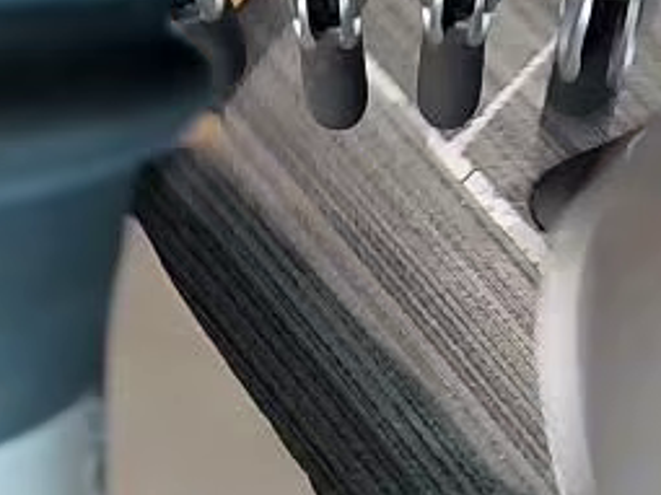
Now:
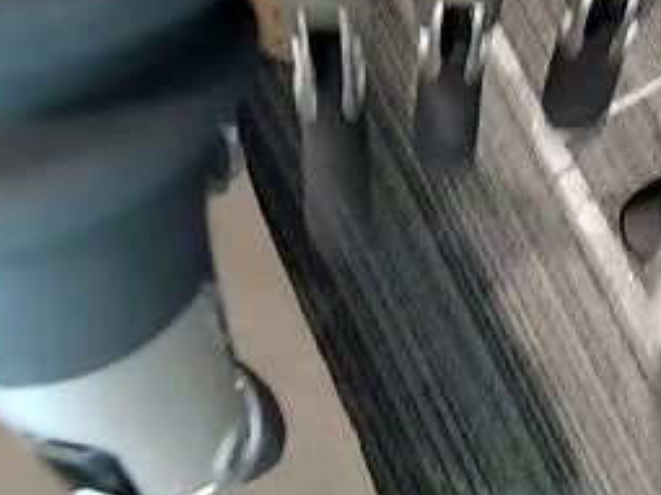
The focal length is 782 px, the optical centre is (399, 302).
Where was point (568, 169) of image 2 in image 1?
[499, 196]
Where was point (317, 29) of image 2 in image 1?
on the gripper
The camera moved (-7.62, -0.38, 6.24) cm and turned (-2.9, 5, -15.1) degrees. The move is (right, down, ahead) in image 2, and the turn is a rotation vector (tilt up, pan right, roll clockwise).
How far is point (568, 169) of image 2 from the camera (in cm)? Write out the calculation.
In image 1: (499, 196)
Lens distortion: small
Corrected for the turn = (499, 196) rotated by (2.9, -5, 15.1) degrees = (461, 178)
Shift in x = 461 − 568 = -107 px
Pixels from centre = 461 − 399 = 62 px
Depth = (focal length × move right − pixels from centre × move ahead) ÷ shift = (782 × (-7.62) − 62 × 6.24) ÷ (-107) = (-5958.84 − 386.88) ÷ (-107) = -6345.72 ÷ (-107) = 59.3 cm
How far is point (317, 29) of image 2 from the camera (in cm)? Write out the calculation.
In image 1: it moves with the camera, so can't triangulate
Estimated depth ≈ 12.5 cm
